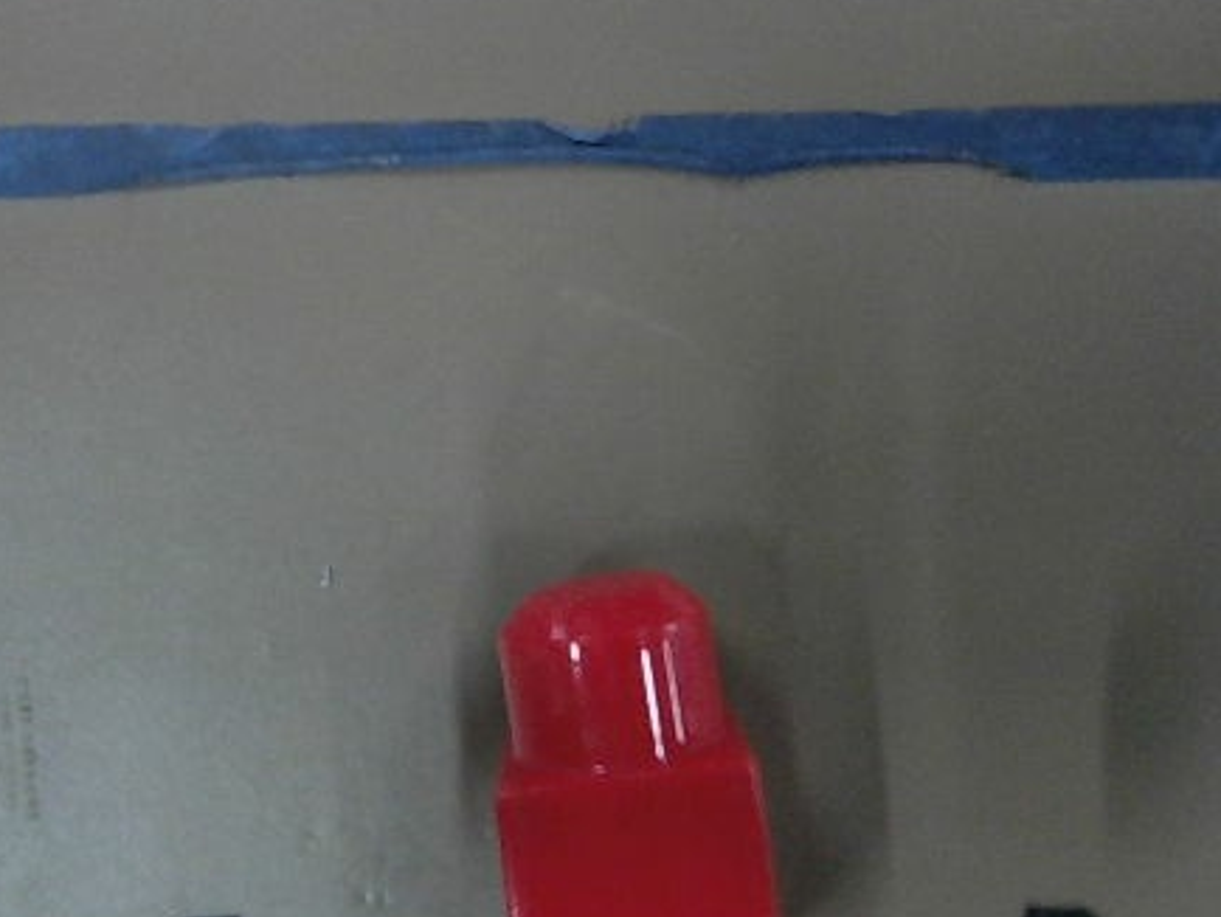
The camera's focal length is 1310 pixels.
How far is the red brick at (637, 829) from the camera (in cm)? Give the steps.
Real span ≈ 3.1 cm
Edge pixels: (502, 847), (767, 813)
Span in pixels = √((767 - 502)² + (847 - 813)²) = 267 px
Depth = focal length × real span / span in pixels = 1310 × 3.1 / 267 = 15.2 cm
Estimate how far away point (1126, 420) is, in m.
0.176
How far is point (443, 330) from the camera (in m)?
0.179
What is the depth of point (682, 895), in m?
0.151
